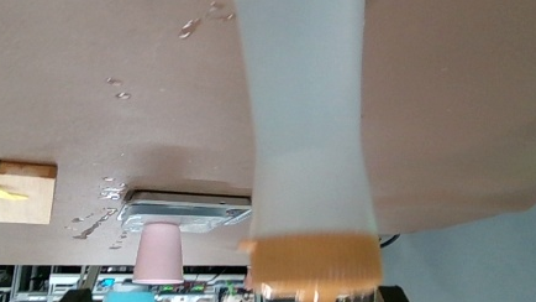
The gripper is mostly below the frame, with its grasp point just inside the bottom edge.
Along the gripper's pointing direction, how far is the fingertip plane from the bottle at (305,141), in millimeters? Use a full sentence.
The remaining forward travel before the fingers are even with the bottle at (305,141) is 33 mm.
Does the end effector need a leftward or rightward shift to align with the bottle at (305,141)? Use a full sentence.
In the photo, the bottle at (305,141) is found to the right of the gripper.
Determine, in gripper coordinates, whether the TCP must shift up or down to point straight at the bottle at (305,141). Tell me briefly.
Shift up.
